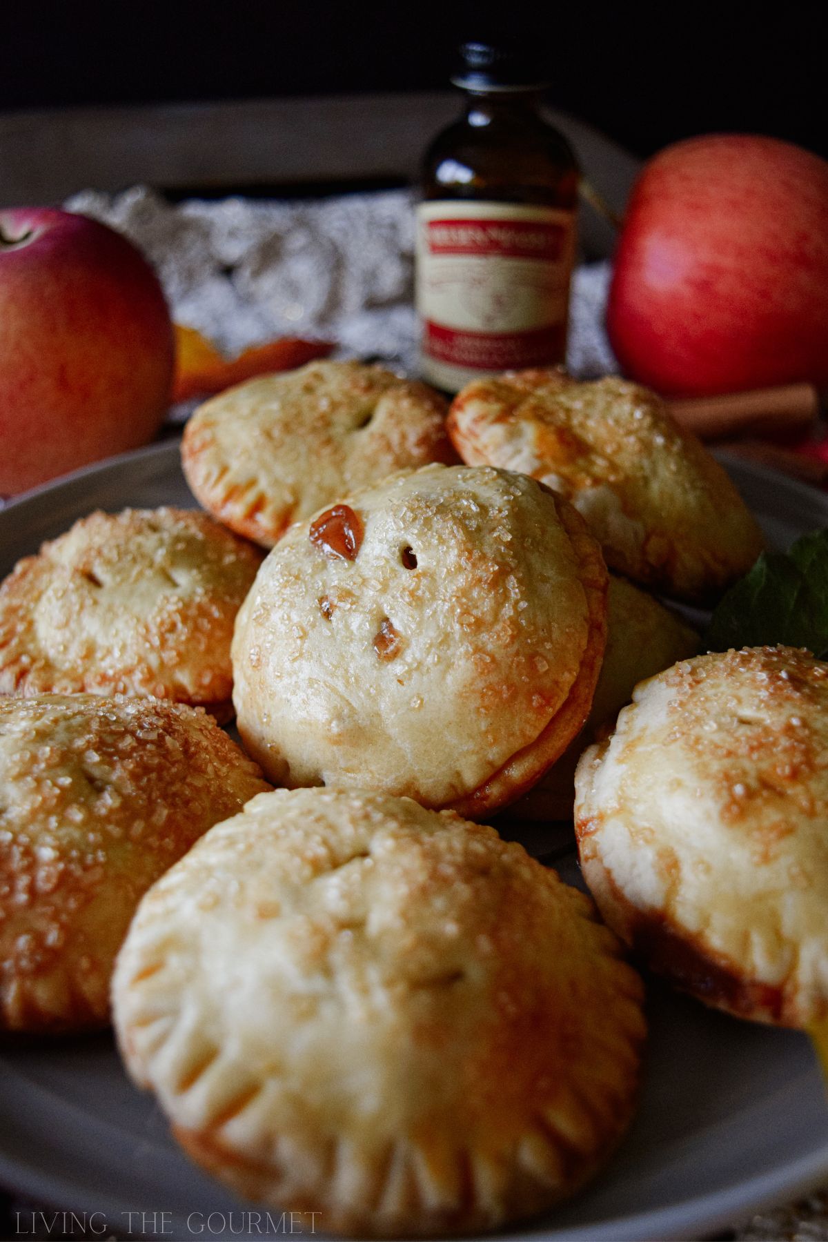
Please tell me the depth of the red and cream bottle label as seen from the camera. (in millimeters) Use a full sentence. In camera coordinates, the red and cream bottle label has a depth of 441 millimetres.
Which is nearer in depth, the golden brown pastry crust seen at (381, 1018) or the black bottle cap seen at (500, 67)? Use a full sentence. When the golden brown pastry crust seen at (381, 1018) and the black bottle cap seen at (500, 67) are compared by distance to the camera, the closer is the golden brown pastry crust.
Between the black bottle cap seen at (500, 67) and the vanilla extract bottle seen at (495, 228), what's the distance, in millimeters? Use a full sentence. The actual distance between the black bottle cap seen at (500, 67) and the vanilla extract bottle seen at (495, 228) is close to 41 millimetres.
